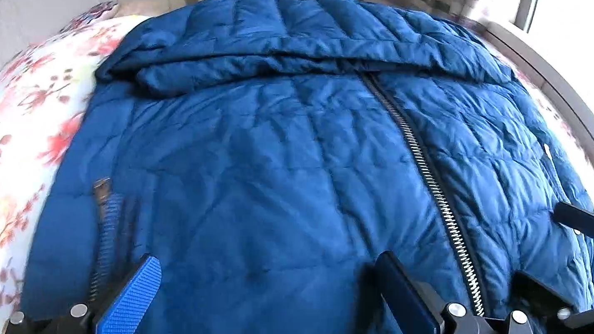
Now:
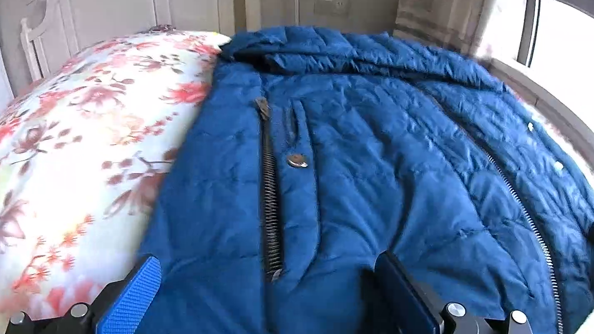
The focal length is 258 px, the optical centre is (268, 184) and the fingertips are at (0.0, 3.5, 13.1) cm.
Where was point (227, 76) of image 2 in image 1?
[91, 116]
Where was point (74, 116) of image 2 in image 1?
out of view
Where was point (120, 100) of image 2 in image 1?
out of view
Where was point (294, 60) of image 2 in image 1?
[175, 74]
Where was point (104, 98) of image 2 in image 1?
out of view
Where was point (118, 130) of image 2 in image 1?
out of view
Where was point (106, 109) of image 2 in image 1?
out of view
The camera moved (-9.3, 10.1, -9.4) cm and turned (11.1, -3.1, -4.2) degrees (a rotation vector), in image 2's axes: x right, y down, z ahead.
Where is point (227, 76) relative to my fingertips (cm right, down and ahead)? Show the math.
In image 1: (91, 116)
Lens distortion: too large to triangulate
Depth by eye ≈ 29.4 cm
Right of the camera ≈ -5.0 cm
Down from the camera ≈ -13.3 cm
Offset = (right, down, depth) - fingertips = (-5.0, -13.3, 29.4) - (0.0, 3.5, 13.1) = (-5.0, -16.8, 16.3) cm
Would the fingertips close on that exact spot? no
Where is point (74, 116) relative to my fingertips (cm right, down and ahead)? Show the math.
In image 1: out of view, so can't triangulate
Depth by eye ≈ 21.5 cm
Right of the camera ≈ -21.1 cm
Down from the camera ≈ -7.4 cm
Offset = (right, down, depth) - fingertips = (-21.1, -7.4, 21.5) - (0.0, 3.5, 13.1) = (-21.1, -10.9, 8.4) cm
Would the fingertips close on that exact spot? no
